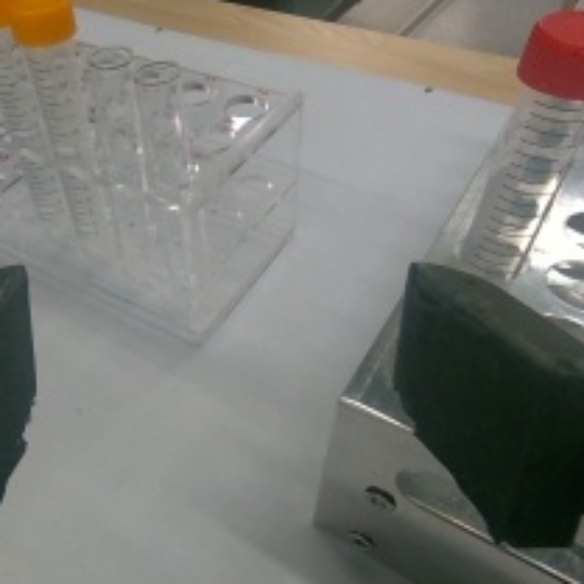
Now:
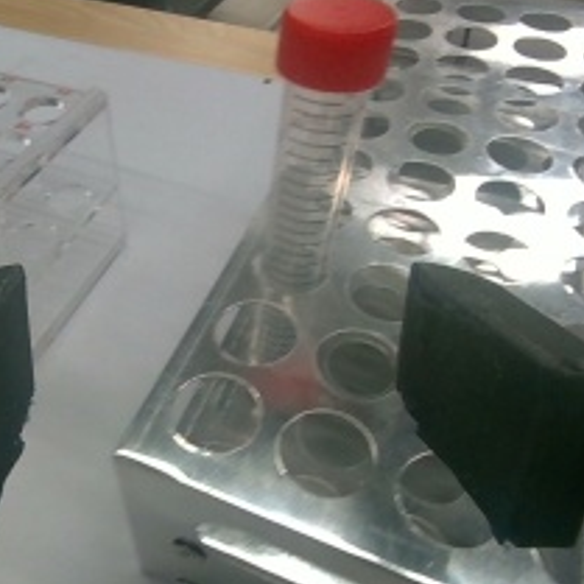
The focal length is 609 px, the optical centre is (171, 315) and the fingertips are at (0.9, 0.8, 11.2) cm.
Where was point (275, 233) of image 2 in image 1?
[484, 225]
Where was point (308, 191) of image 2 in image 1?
[525, 187]
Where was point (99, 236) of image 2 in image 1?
[273, 225]
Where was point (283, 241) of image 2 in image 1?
[491, 233]
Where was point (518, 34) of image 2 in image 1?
out of view
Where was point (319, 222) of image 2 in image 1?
[529, 217]
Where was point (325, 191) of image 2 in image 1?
[541, 189]
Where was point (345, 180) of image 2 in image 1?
[558, 180]
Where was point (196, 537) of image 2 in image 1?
[392, 486]
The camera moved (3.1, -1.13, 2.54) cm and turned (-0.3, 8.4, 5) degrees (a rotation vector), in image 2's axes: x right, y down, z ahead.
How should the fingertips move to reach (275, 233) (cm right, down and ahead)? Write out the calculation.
Match in image 1: (484, 225)
Lens distortion: small
With the camera's turn undone = (484, 225) rotated by (0.3, -8.4, -5) degrees = (370, 206)
Disparity in x = 370 − 275 = 95 px
Pixels from centre = 370 − 171 = 199 px
Depth = (focal length × move right − pixels from centre × move ahead) / disparity = (609 × 3.1 − 199 × 2.54) / 95 = (1887.9 − 505.46) / 95 = 1382.44 / 95 = 14.6 cm
Right of the camera = (x − centre x) × depth / focal length = (275 − 171) × 14.6 / 609 = 2.5 cm
Down from the camera = (y − centre y) × depth / focal length = (233 − 315) × 14.6 / 609 = -2.0 cm
Offset = (right, down, depth) − fingertips = (2.5, -2.0, 14.6) − (0.9, 0.8, 11.2) = (1.6, -2.8, 3.4) cm
Between the fingers? no
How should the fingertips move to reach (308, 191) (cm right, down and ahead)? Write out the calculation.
Match in image 1: (525, 187)
Lens distortion: small
With the camera's turn undone = (525, 187) rotated by (0.3, -8.4, -5) degrees = (403, 168)
Disparity in x = 403 − 308 = 95 px
Pixels from centre = 403 − 171 = 232 px
Depth = (focal length × move right − pixels from centre × move ahead) / disparity = (609 × 3.1 − 232 × 2.54) / 95 = (1887.9 − 589.28) / 95 = 1298.62 / 95 = 13.7 cm
Right of the camera = (x − centre x) × depth / focal length = (308 − 171) × 13.7 / 609 = 3.1 cm
Down from the camera = (y − centre y) × depth / focal length = (191 − 315) × 13.7 / 609 = -2.8 cm
Offset = (right, down, depth) − fingertips = (3.1, -2.8, 13.7) − (0.9, 0.8, 11.2) = (2.2, -3.6, 2.5) cm
Between the fingers? no
